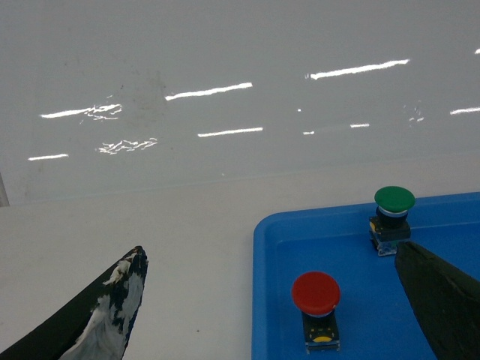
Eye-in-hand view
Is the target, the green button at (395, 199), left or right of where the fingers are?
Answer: Right!
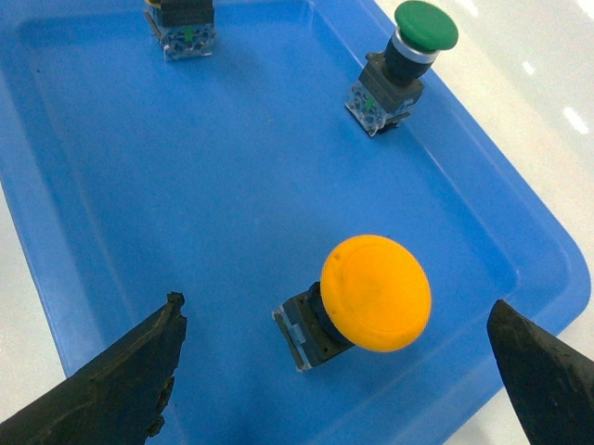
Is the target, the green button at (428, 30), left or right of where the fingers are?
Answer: Right!
